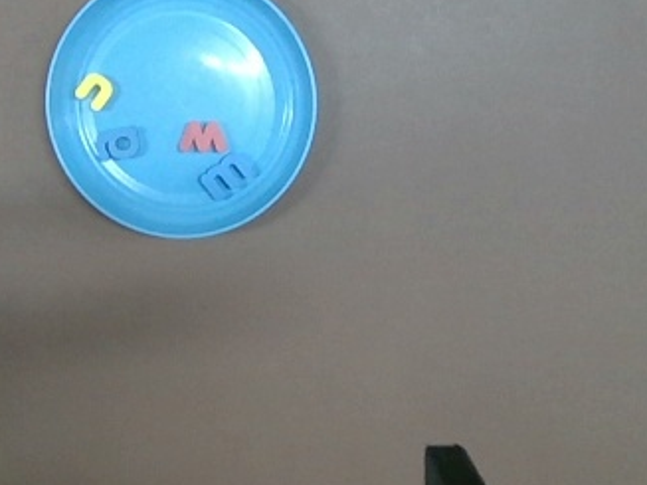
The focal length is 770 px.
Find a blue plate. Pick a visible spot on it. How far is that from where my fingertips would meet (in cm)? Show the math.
Where the fingertips would meet: at (201, 458), depth ≈ 16.4 cm
Blue plate: at (179, 88), depth ≈ 57.8 cm
Ahead = object depth - fingertip depth = 57.8 - 16.4 = 41.4 cm
Right of the fingertips ≈ -4.4 cm
Down from the fingertips ≈ -12.8 cm
Straight-line distance = sqrt(ahead^2 + right^2 + down^2) = sqrt(41.4^2 + (-4.4)^2 + (-12.8)^2) = 43.6 cm
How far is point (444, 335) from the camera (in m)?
0.601
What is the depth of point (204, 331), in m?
0.604
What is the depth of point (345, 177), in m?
0.588
